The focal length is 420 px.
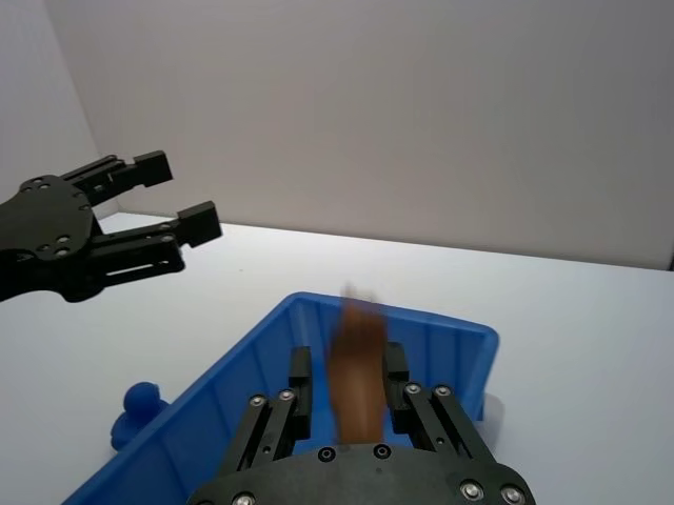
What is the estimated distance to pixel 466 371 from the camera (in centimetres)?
31.2

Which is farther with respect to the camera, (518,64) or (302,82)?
(302,82)

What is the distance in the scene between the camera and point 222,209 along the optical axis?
28.89 inches

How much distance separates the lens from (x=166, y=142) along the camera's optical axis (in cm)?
71.9

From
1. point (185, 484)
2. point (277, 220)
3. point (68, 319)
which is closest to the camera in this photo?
point (185, 484)

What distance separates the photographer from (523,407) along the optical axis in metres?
0.320

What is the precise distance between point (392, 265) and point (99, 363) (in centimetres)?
35.5

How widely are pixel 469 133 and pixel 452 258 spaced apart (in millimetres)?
156

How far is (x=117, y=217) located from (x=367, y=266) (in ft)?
1.830

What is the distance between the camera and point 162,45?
0.627 m

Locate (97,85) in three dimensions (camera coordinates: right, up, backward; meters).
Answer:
(-0.423, 0.298, -0.730)

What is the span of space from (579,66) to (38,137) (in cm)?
80.5

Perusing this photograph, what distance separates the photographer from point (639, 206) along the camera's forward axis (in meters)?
0.445

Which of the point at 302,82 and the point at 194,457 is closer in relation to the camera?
the point at 194,457

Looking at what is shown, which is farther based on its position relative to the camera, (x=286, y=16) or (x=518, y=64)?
(x=286, y=16)

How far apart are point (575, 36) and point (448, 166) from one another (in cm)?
18.4

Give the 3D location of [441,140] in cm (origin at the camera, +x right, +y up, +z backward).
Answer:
(13.1, 13.9, -51.0)

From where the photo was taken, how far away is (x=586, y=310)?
1.350 feet

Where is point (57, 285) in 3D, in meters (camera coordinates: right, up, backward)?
(-0.123, -0.015, -0.182)

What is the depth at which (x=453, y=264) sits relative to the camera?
521 mm

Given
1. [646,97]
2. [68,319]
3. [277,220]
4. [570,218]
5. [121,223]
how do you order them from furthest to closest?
[121,223] → [277,220] → [68,319] → [570,218] → [646,97]

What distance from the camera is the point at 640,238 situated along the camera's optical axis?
1.502 feet

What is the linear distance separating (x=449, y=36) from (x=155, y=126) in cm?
50.9
